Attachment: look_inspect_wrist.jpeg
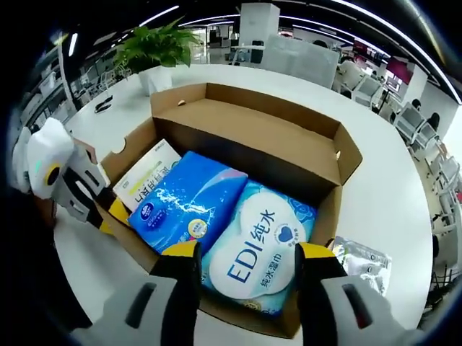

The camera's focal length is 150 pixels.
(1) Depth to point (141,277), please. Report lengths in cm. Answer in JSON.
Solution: {"result_cm": 5.1}
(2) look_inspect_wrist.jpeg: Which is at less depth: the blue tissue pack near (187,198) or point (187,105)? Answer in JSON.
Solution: {"result": "blue tissue pack near (187,198)"}
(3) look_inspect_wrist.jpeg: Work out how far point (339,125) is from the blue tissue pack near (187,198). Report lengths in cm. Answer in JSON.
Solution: {"result_cm": 27.3}
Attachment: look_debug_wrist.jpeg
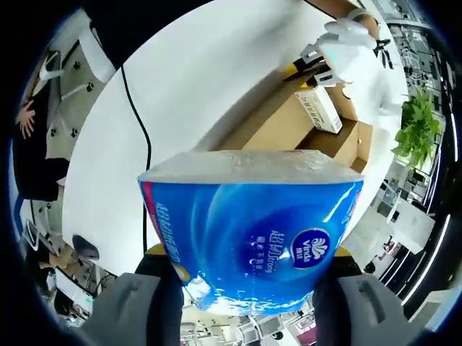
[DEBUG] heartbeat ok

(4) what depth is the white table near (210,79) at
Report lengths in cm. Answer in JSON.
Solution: {"result_cm": 22.3}
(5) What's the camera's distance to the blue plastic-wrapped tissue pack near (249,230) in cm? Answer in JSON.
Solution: {"result_cm": 5.3}
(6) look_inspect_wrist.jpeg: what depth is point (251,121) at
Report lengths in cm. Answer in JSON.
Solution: {"result_cm": 23.5}
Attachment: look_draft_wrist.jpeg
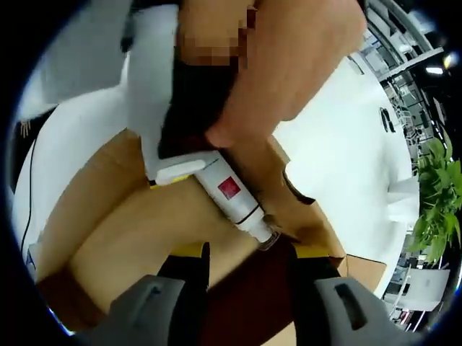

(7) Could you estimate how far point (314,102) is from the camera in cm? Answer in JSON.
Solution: {"result_cm": 23.5}
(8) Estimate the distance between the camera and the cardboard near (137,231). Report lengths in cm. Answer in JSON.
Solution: {"result_cm": 12.2}
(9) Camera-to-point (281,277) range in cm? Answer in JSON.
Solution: {"result_cm": 11.5}
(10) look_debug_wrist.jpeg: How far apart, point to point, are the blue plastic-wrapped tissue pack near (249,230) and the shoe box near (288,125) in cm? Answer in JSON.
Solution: {"result_cm": 29.8}
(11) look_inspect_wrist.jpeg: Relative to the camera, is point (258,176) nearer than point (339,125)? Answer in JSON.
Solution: {"result": true}
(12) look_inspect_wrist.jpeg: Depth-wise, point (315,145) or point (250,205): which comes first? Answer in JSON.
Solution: {"result": "point (250,205)"}
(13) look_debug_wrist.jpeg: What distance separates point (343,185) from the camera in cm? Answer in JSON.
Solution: {"result_cm": 4.6}
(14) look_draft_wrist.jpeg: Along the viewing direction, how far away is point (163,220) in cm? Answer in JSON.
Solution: {"result_cm": 13.3}
